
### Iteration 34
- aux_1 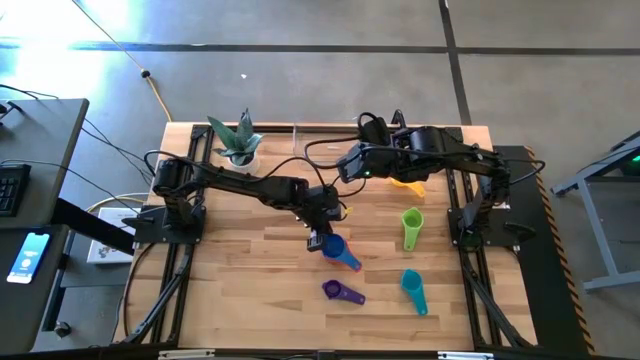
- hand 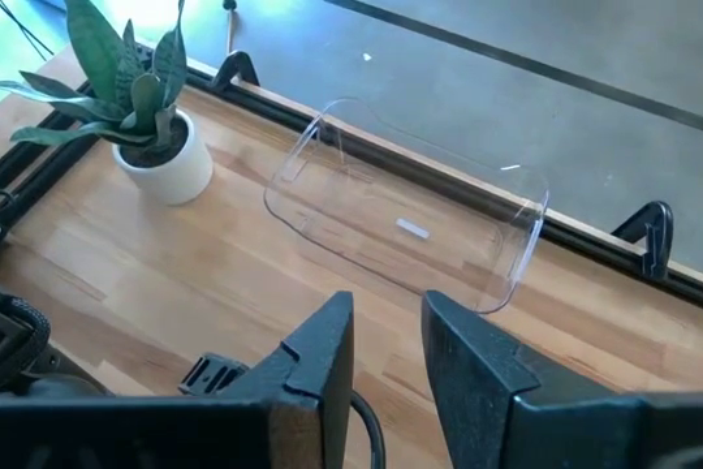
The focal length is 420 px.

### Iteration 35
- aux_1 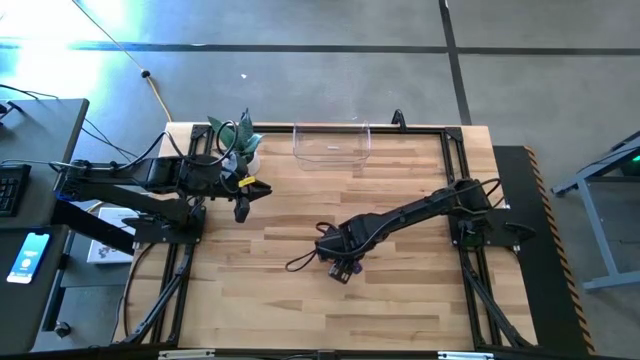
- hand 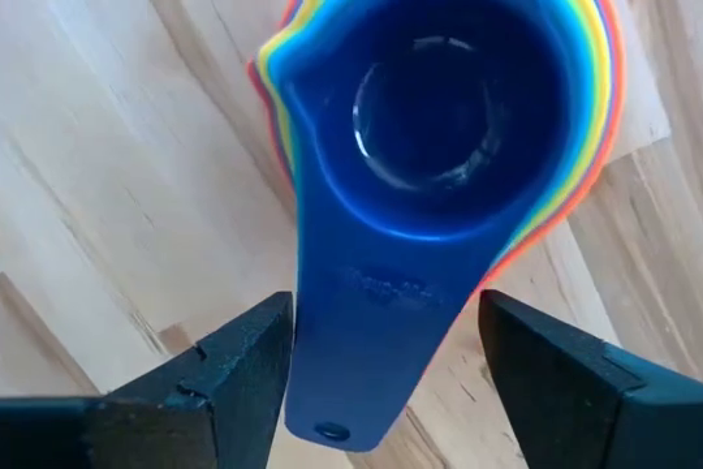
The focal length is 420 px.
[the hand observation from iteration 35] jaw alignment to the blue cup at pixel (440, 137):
11 millimeters to the right; 42 millimeters up
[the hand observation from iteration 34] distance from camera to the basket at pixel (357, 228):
520 millimeters
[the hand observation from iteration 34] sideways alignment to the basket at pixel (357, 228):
5 millimeters to the left
